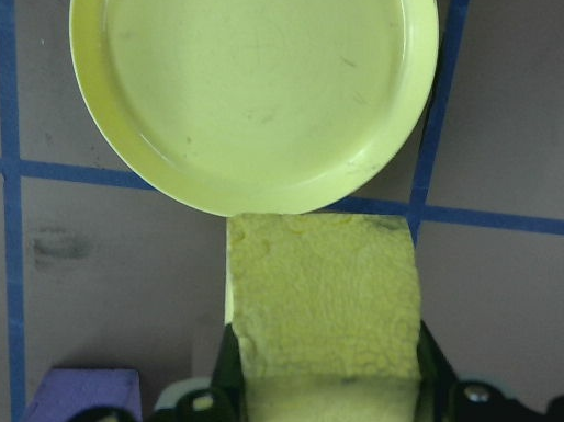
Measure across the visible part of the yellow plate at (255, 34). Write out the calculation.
Real size ≈ 18.4 cm
Edges: (72, 56), (435, 56)
Size in pixels = 435 − 72 = 363 px
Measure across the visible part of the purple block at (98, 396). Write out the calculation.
Real size ≈ 6.2 cm
Edges: (35, 396), (139, 396)
Size in pixels = 139 − 35 = 104 px
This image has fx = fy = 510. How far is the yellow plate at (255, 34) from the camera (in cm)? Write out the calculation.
Depth = focal length × real size / size in pixels = 510 × 18.4 / 363 = 25.9 cm
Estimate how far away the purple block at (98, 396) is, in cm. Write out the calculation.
Depth = focal length × real size / size in pixels = 510 × 6.2 / 104 = 30.4 cm
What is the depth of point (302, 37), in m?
0.27
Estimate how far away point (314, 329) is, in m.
0.14
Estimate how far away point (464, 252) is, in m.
0.32
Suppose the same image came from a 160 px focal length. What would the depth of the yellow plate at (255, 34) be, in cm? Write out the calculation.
Depth = focal length × real size / size in pixels = 160 × 18.4 / 363 = 8.1 cm
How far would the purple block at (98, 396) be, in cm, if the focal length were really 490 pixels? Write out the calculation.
Depth = focal length × real size / size in pixels = 490 × 6.2 / 104 = 29.2 cm
